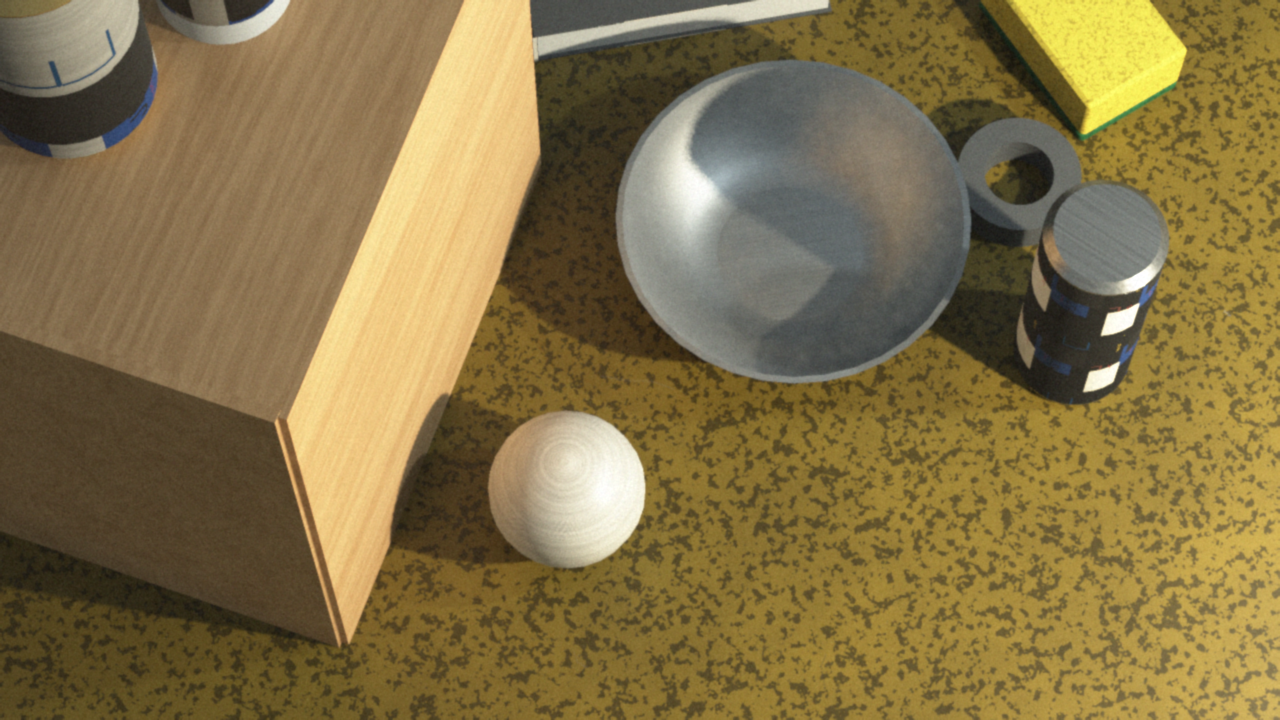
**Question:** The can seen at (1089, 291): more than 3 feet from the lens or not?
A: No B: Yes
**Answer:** B

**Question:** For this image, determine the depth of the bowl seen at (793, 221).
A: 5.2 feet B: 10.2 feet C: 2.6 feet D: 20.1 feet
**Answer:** A

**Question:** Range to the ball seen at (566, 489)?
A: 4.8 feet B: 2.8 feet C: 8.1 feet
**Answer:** A

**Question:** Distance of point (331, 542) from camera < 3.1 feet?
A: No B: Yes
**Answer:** A

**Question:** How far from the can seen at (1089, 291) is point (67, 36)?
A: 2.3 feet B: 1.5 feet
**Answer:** B

